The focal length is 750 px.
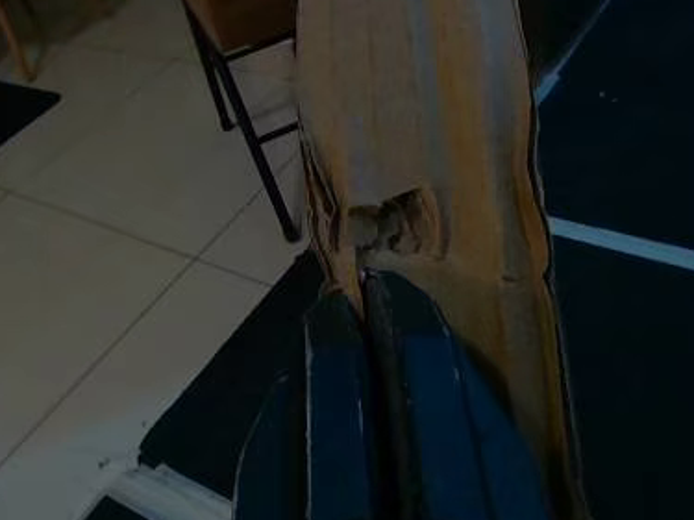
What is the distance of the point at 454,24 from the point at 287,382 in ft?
0.241

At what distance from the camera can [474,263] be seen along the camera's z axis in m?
0.116

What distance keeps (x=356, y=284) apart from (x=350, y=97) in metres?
0.033

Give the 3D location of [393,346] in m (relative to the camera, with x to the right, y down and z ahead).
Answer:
(0.005, 0.010, 0.091)

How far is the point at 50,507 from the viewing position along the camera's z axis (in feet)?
3.183

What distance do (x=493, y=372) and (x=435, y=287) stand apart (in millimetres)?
15

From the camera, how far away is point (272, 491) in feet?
0.241

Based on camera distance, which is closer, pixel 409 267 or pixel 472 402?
pixel 472 402

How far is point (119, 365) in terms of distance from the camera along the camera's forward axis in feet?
3.658

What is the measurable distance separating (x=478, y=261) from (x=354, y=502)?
5.4 cm

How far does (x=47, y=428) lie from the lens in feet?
3.476

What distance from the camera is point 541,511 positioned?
72mm

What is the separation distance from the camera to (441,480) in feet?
0.235

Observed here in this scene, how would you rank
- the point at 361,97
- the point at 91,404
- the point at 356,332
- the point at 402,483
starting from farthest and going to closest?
the point at 91,404
the point at 361,97
the point at 356,332
the point at 402,483

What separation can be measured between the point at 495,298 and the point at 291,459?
0.159 feet

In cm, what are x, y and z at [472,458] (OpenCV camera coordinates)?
(1.2, 1.8, 7.4)

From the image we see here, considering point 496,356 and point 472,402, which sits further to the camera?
point 496,356

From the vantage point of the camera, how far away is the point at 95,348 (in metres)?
1.147

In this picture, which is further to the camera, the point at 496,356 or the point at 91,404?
the point at 91,404

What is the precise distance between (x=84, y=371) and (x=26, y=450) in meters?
0.135

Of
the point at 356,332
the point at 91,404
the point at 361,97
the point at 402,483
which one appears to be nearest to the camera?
the point at 402,483

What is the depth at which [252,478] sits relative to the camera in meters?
0.076

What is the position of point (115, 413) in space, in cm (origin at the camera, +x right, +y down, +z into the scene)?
(-32.2, 21.2, 105.2)
